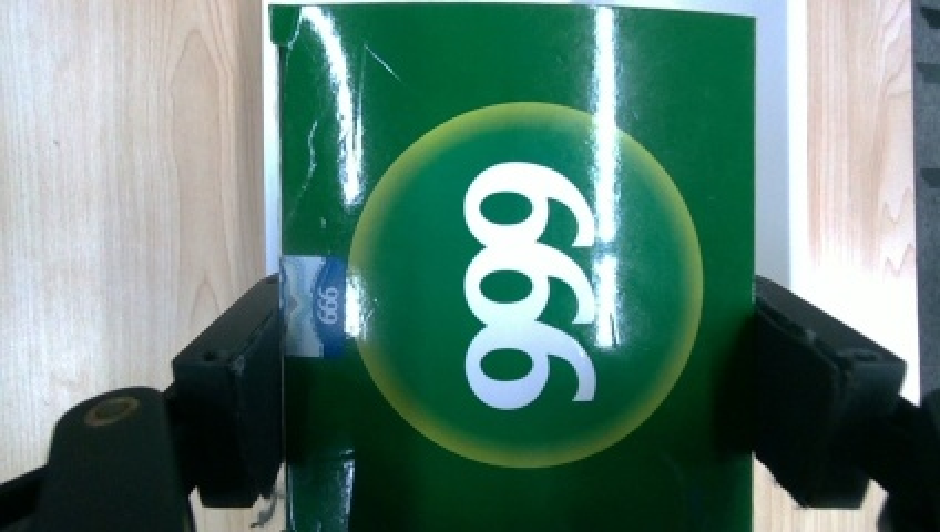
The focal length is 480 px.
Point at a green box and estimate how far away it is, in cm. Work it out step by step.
Position in the image: (517, 138)
Edges: (282, 267), (752, 267)
Size in the image = 752 - 282 = 470 px
Physical size ≈ 7.6 cm
Distance from the camera = focal length · physical size / size in the image = 480 · 7.6 / 470 = 7.8 cm
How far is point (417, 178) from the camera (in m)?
0.076
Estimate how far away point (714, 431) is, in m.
0.080
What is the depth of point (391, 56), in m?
0.075
